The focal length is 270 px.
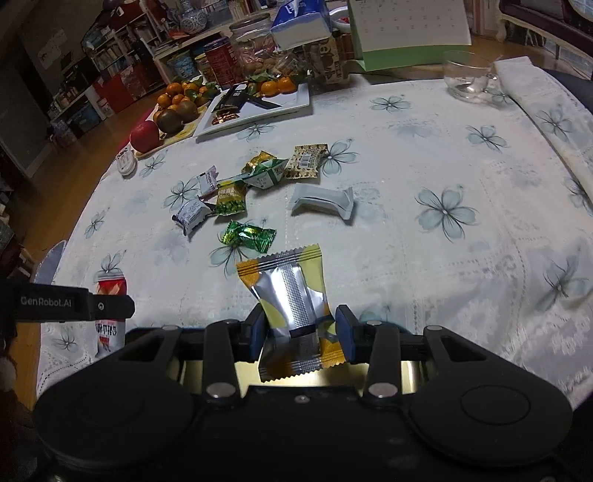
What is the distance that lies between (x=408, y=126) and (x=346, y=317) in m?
0.386

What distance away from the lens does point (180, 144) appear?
542 mm

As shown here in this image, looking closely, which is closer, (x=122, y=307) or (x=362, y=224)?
(x=122, y=307)

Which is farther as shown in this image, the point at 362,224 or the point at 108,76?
the point at 108,76

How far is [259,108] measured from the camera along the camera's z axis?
542mm

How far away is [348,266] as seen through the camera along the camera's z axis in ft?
0.931

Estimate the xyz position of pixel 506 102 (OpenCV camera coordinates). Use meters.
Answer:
(0.392, -0.275, 0.379)

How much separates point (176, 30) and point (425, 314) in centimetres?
297.2

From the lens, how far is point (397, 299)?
25.0 centimetres

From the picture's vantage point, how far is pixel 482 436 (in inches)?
1.39

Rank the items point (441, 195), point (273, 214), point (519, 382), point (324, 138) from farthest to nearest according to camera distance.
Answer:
point (324, 138), point (273, 214), point (441, 195), point (519, 382)

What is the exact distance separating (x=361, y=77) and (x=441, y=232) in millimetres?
447

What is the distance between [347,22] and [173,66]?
2.268 meters

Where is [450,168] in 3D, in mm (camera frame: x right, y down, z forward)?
(195, -100, 324)

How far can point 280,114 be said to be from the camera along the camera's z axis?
19.66 inches

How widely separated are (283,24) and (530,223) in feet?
1.609

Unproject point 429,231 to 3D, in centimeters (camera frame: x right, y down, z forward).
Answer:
(13.7, -1.4, 28.1)

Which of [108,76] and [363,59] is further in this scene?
[108,76]

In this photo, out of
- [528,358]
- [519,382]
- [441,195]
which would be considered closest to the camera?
[519,382]

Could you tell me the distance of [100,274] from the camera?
0.379 m

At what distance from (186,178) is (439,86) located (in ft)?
1.736

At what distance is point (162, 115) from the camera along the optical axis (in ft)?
1.829

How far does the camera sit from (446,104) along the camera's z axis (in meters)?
0.414
